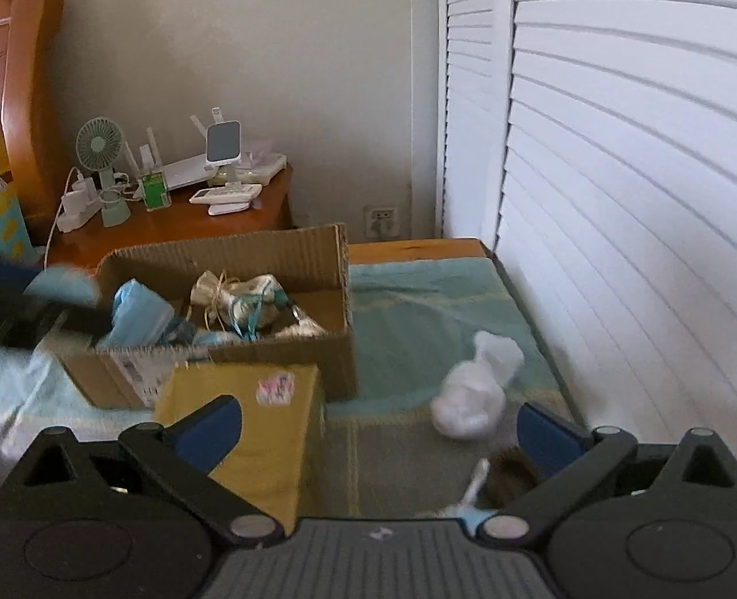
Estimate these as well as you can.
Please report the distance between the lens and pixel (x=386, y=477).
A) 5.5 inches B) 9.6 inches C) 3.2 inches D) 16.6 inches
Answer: B
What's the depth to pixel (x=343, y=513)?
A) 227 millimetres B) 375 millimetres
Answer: A
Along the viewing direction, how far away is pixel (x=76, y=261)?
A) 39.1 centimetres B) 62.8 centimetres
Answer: B
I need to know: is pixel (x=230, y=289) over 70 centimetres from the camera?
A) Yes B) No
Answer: B
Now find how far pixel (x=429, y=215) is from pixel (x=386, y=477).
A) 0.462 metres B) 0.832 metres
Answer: B
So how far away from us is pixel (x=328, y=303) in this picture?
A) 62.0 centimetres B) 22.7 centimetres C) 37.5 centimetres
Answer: C
